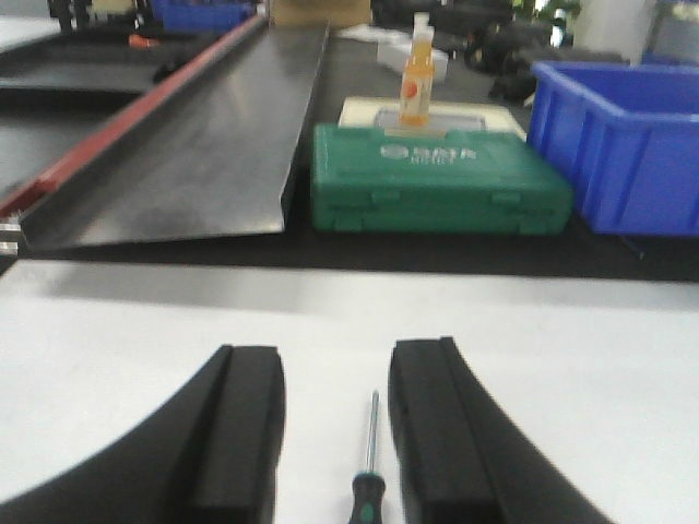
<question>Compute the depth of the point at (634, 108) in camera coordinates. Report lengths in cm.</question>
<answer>about 97.1 cm</answer>
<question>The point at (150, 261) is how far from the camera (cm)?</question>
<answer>about 69.9 cm</answer>
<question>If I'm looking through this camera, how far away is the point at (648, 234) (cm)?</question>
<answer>about 74.2 cm</answer>
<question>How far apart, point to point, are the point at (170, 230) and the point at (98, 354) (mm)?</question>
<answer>about 155 mm</answer>
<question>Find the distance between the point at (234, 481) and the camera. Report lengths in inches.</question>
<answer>about 3.1 in</answer>
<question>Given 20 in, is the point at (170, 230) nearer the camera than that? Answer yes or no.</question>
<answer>no</answer>
